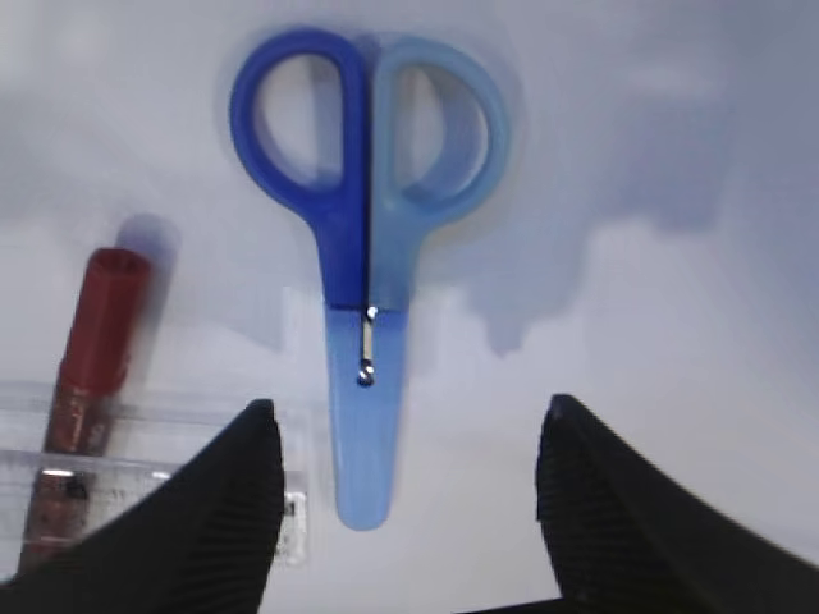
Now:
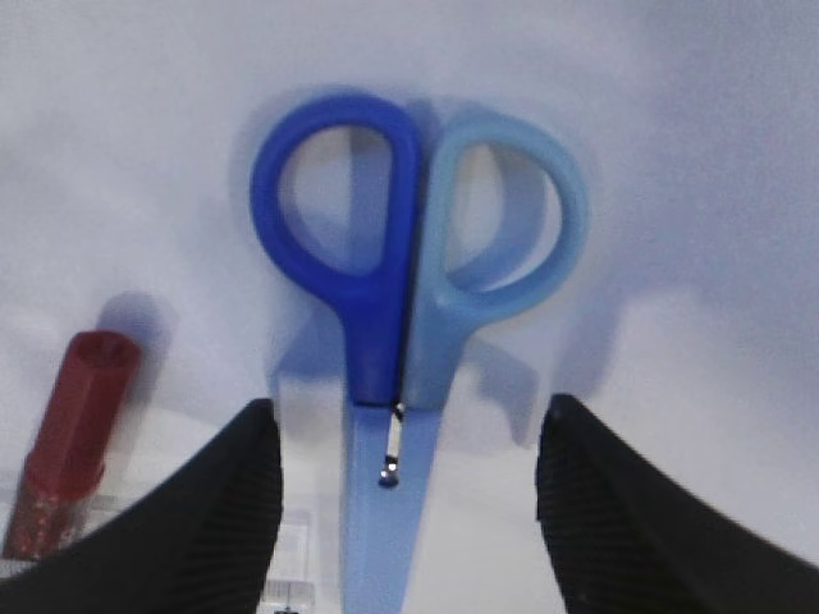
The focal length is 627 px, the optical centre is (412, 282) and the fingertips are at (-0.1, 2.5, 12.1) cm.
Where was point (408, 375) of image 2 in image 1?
[373, 279]
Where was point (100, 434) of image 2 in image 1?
[120, 340]
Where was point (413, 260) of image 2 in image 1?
[368, 174]
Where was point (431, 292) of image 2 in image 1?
[384, 202]
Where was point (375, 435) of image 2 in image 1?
[350, 338]
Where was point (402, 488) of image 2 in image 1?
[378, 386]
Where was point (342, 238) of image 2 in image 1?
[310, 159]
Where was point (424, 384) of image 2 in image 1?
[388, 287]
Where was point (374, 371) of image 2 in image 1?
[344, 276]
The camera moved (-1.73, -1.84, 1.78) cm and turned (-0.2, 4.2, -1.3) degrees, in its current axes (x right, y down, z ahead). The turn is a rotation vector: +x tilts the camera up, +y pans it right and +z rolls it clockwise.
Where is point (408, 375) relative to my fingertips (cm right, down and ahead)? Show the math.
Match in image 1: (373, 279)
Lens distortion: small
Corrected for the turn = (373, 279) rotated by (0.2, -4.2, 1.3) degrees = (327, 275)
Disparity in y = 275 - 375 = -100 px
Pixels from centre = 275 - 282 = -7 px
Depth = (focal length * move down - pixels from centre * move ahead) / disparity = (627 * (-1.84) - (-7) * 1.78) / (-100) = (-1153.68 - (-12.46)) / (-100) = -1141.22 / (-100) = 11.4 cm
Right of the camera = (x - centre x) * depth / focal length = (408 - 412) * 11.4 / 627 = -0.1 cm
Down from the camera = (y - centre y) * depth / focal length = (375 - 282) * 11.4 / 627 = 1.7 cm
From the fingertips = (right, down, depth) - fingertips = (-0.1, 1.7, 11.4) - (-0.1, 2.5, 12.1) = (0.0, -0.8, -0.7) cm
If I closed now, would that point be between the fingertips? maybe
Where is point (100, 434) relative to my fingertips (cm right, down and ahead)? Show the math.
Match in image 1: (120, 340)
Lens distortion: small
Corrected for the turn = (120, 340) rotated by (0.2, -4.2, 1.3) degrees = (61, 333)
Disparity in y = 333 - 434 = -101 px
Pixels from centre = 333 - 282 = 51 px
Depth = (focal length * move down - pixels from centre * move ahead) / disparity = (627 * (-1.84) - 51 * 1.78) / (-101) = (-1153.68 - 90.78) / (-101) = -1244.46 / (-101) = 12.3 cm
Right of the camera = (x - centre x) * depth / focal length = (100 - 412) * 12.3 / 627 = -6.1 cm
Down from the camera = (y - centre y) * depth / focal length = (434 - 282) * 12.3 / 627 = 3.0 cm
From the fingertips = (right, down, depth) - fingertips = (-6.1, 3.0, 12.3) - (-0.1, 2.5, 12.1) = (-6.0, 0.5, 0.2) cm
If I closed now, would that point be between the fingertips? no
